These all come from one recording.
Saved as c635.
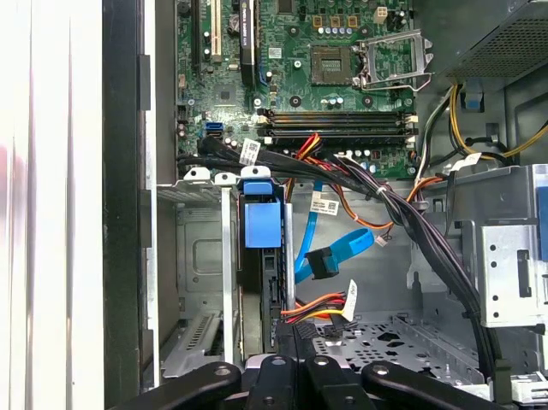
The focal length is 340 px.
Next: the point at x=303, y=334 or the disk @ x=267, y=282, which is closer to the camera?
the point at x=303, y=334
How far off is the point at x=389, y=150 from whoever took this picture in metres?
It's about 0.352 meters away.
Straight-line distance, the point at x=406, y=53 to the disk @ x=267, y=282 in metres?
I get 0.294 meters.
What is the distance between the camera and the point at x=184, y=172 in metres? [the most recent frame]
Roughly 0.335 meters.
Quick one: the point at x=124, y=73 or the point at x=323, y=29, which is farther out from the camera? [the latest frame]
The point at x=323, y=29 is further away.
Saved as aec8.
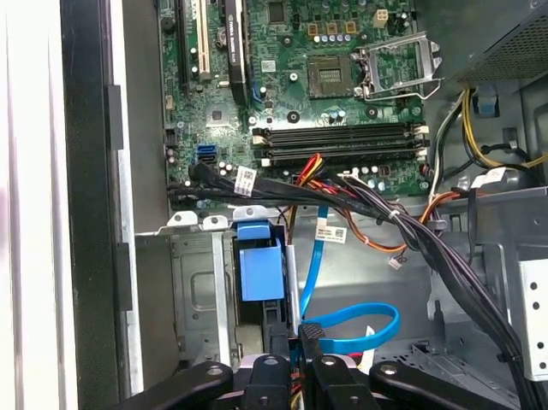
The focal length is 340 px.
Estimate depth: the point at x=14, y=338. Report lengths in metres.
Depth: 0.322 meters.
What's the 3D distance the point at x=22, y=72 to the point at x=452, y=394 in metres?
0.432 meters
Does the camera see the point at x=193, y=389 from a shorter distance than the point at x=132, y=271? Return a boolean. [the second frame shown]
True
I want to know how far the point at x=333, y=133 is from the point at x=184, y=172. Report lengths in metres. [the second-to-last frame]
I get 0.154 meters.
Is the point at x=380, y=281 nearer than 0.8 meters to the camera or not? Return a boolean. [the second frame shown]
True
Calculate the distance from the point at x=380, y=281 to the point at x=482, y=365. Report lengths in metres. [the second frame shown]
About 0.104 meters, straight-line.
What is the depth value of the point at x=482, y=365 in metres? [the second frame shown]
Estimated at 0.267 meters.
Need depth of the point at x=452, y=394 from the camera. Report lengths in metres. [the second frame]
The depth is 0.096 meters.
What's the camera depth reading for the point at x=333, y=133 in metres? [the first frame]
It's roughly 0.336 meters from the lens.
